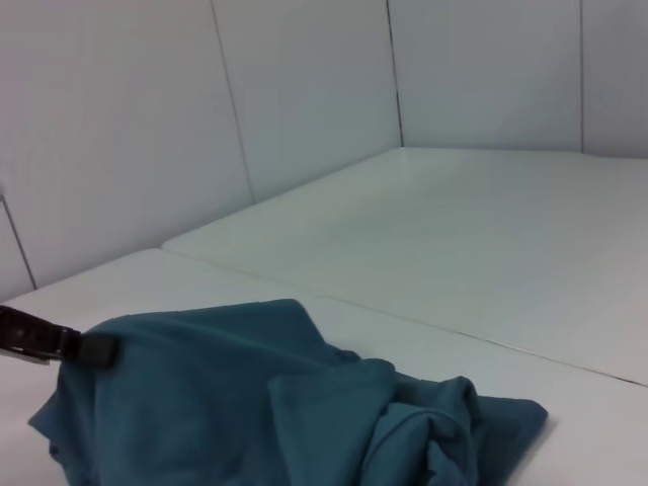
* **dist the point at column 505, row 156 to the blue shirt at pixel column 254, row 405:** 82 centimeters
* **the blue shirt at pixel column 254, row 405 camera range:** 41 centimeters
* **farther from lens, the point at column 276, row 136 or the point at column 438, row 217:** the point at column 276, row 136
* **Euclidean distance the point at column 276, row 136 to the point at column 17, row 155:** 42 centimeters
* **the point at column 394, row 117 depth from viewpoint:** 124 centimeters
* **the point at column 505, row 156 camera distance:** 109 centimeters
* **the point at column 438, row 217 to the point at column 15, row 198 straight line:** 57 centimeters
